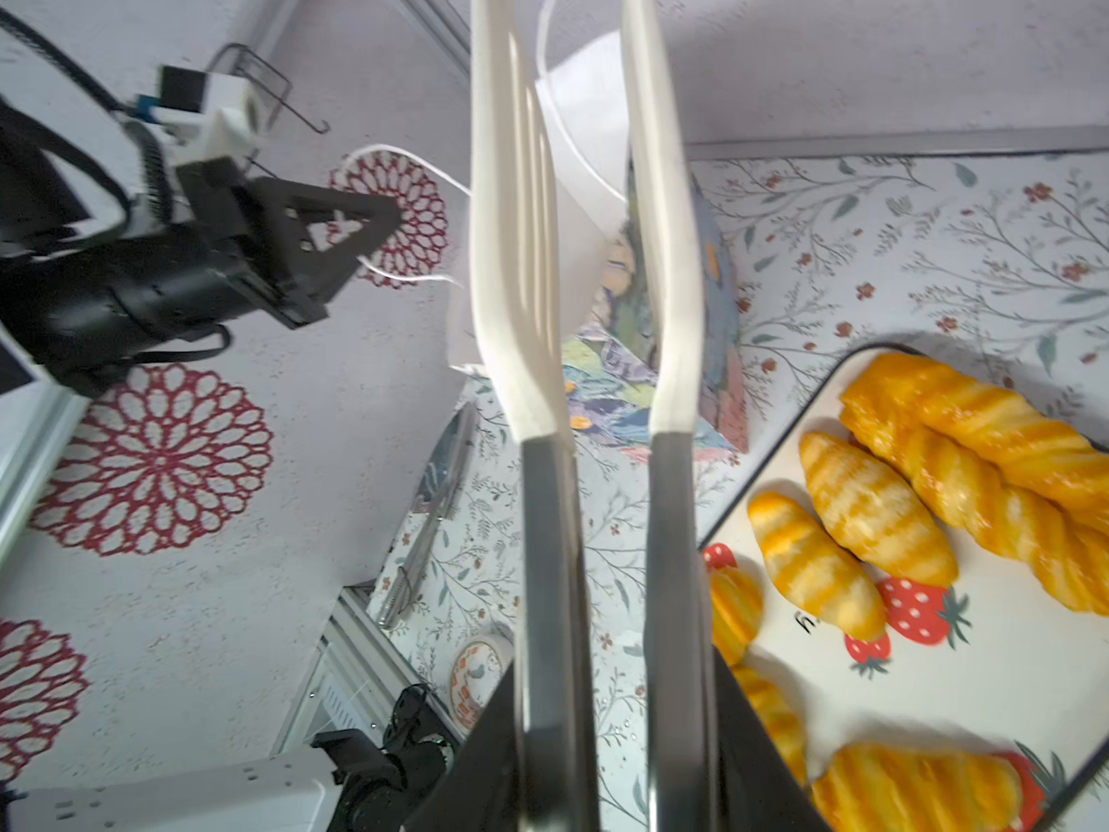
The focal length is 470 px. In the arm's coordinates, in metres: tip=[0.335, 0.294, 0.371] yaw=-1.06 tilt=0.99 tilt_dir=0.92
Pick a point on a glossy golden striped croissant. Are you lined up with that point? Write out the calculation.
Glossy golden striped croissant: pixel (788, 726)
Where the gripper would land, going straight down: (852, 641)
Gap right in the picture ~ -0.048 m
Gap up in the picture ~ -0.053 m
Picture right, in the arm's axes = (cos(yaw), sin(yaw)) = (cos(-1.06), sin(-1.06)) = (0.489, -0.872)
Picture up, in the arm's axes = (-sin(yaw), cos(yaw)) = (0.872, 0.489)
Move = gap right * picture right + gap up * picture up = -0.048 * (0.489, -0.872) + (-0.053) * (0.872, 0.489) = (-0.070, 0.016) m
Target = tip + move = (0.335, 0.294) + (-0.070, 0.016) = (0.265, 0.310) m
Length of the move = sqrt((-0.070)**2 + 0.016**2) = 0.072 m
Lined up (within 0.02 m)? 0.072 >= 0.02, so no
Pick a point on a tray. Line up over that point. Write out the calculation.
Tray: pixel (1037, 680)
Where the gripper would land, going straight down: (852, 641)
Gap right in the picture ~ 0.110 m
Gap up in the picture ~ -0.020 m
Picture right, in the arm's axes = (cos(yaw), sin(yaw)) = (cos(-1.06), sin(-1.06)) = (0.489, -0.872)
Picture up, in the arm's axes = (-sin(yaw), cos(yaw)) = (0.872, 0.489)
Move = gap right * picture right + gap up * picture up = 0.110 * (0.489, -0.872) + (-0.020) * (0.872, 0.489) = (0.036, -0.106) m
Target = tip + move = (0.335, 0.294) + (0.036, -0.106) = (0.371, 0.188) m
Length of the move = sqrt(0.036**2 + (-0.106)**2) = 0.112 m
Lined up to begin with (within 0.02 m)? 0.112 >= 0.02, so no
